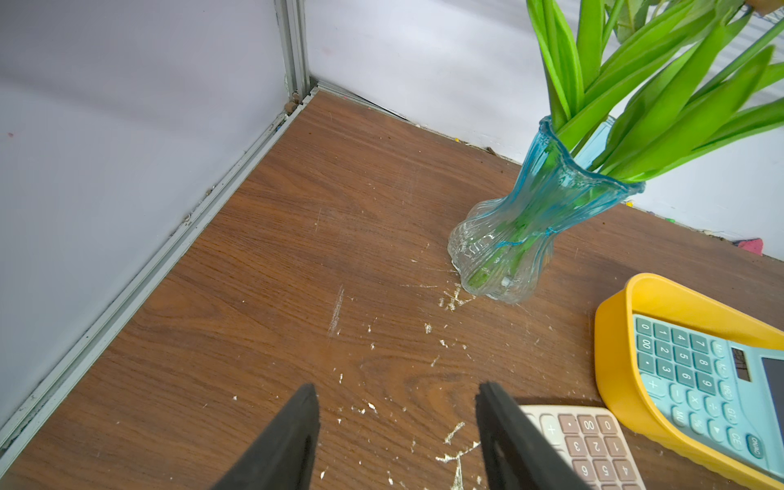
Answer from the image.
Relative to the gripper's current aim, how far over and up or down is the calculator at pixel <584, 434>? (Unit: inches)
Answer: Right: 7.3 inches, down: 7.5 inches
